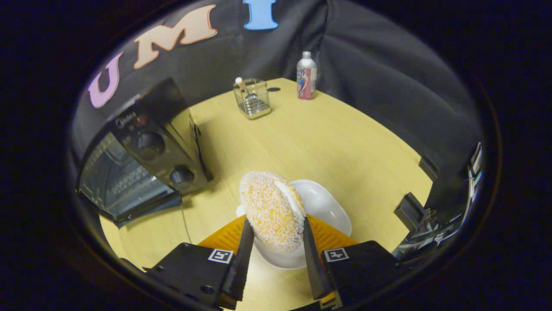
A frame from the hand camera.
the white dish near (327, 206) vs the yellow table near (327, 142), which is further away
the yellow table

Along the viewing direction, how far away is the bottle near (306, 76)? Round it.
35 centimeters

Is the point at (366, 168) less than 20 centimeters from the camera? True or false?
false

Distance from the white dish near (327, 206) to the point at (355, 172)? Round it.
10 centimeters

